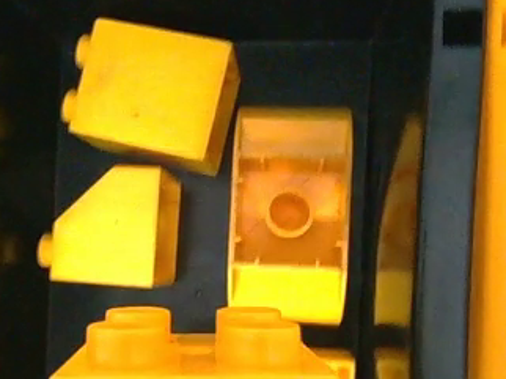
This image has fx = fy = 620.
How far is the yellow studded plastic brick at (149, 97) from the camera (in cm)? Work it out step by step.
Physical size: about 3.3 cm
Edge pixels: (137, 152), (166, 30)
Apparent size = sqrt((166 - 137)^2 + (152 - 30)^2) = 125 px
Distance = focal length * physical size / apparent size = 620 * 3.3 / 125 = 16.4 cm
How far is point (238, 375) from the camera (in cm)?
6.4
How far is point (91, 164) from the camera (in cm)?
19.8
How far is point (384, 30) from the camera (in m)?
0.162
